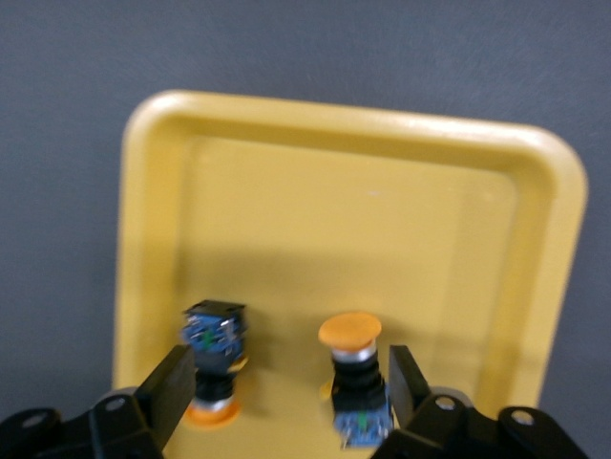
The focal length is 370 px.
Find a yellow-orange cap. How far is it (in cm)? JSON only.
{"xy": [348, 332], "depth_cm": 22.6}
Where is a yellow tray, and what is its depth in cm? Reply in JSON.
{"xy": [304, 212], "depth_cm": 24.7}
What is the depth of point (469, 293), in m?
0.23
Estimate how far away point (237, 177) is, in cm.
25.2
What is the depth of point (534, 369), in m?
0.20
